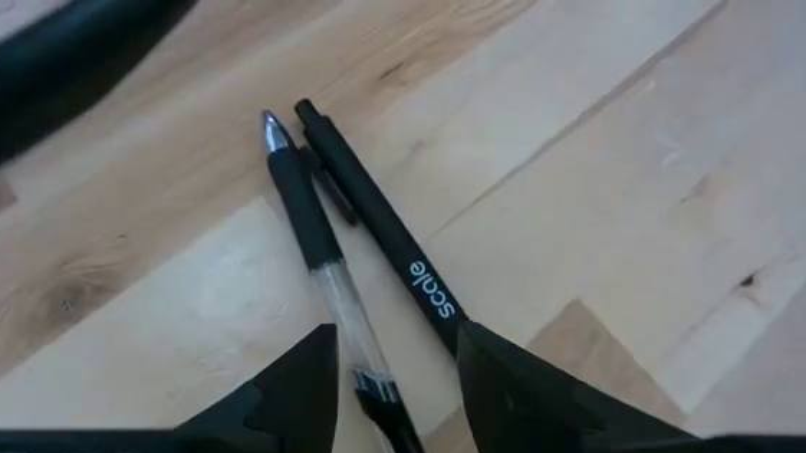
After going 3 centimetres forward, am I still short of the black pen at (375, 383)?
No.
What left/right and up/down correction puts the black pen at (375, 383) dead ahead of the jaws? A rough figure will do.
Just 1 centimetre to the left and 2 centimetres down.
